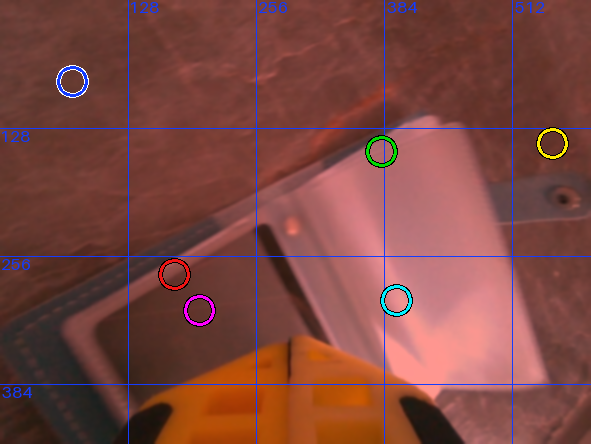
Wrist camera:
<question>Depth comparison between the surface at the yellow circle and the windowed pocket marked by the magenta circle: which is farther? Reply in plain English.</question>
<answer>It would be the surface at the yellow circle.</answer>
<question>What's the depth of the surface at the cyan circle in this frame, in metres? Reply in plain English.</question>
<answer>Roughly 0.137 metres.</answer>
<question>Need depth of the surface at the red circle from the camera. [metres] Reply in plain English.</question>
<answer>Maybe 0.104 metres.</answer>
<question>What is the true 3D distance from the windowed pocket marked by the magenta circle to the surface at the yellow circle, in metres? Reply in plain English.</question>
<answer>I'd say 0.235 metres.</answer>
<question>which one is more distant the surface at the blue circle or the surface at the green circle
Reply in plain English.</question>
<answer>The surface at the green circle lies farther out.</answer>
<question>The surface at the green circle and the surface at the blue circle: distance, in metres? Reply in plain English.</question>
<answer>The distance is about 0.103 metres.</answer>
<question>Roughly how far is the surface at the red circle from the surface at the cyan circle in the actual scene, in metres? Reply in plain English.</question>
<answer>Roughly 0.081 metres in a straight line.</answer>
